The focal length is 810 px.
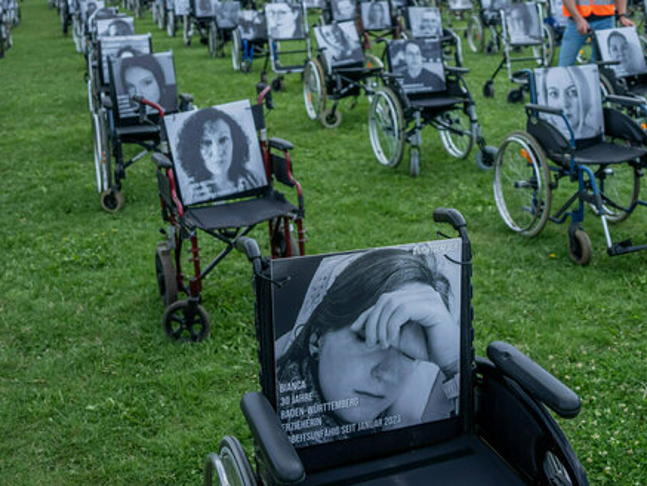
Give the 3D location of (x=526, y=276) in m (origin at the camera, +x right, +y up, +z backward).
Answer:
(1.30, -0.21, -5.28)

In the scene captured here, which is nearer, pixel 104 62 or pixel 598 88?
pixel 598 88

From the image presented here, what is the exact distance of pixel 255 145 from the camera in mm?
5168

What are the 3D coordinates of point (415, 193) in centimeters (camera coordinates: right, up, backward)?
(79, 43, -708)

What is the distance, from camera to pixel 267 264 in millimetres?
2504

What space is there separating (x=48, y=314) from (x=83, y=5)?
13.2 meters

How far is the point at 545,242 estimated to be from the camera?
5.83 m

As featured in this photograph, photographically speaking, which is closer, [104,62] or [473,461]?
[473,461]

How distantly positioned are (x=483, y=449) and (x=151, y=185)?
5.60 m

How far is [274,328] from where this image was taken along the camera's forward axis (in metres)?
2.52

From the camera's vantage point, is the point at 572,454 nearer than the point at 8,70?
Yes

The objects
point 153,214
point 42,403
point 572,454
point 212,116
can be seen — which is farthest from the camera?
point 153,214

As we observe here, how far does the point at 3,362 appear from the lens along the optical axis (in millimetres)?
4430

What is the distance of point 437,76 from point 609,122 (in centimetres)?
216

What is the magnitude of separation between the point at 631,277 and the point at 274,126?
18.4 ft

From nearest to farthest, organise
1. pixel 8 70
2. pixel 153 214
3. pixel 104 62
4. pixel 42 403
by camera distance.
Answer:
1. pixel 42 403
2. pixel 153 214
3. pixel 104 62
4. pixel 8 70

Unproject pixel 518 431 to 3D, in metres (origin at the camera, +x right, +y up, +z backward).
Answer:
(0.61, -0.59, -2.59)

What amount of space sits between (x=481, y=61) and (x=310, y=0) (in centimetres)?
412

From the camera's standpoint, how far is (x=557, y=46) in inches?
595

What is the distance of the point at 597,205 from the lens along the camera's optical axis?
5140 millimetres

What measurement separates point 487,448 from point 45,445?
204cm

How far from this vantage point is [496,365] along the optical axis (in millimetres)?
2628

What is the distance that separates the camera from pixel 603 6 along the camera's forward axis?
7579 millimetres
